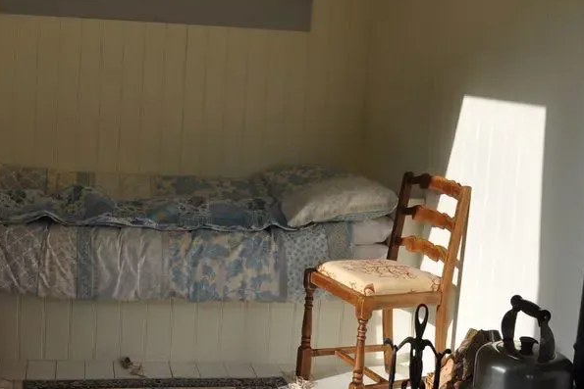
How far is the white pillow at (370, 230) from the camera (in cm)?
400.4
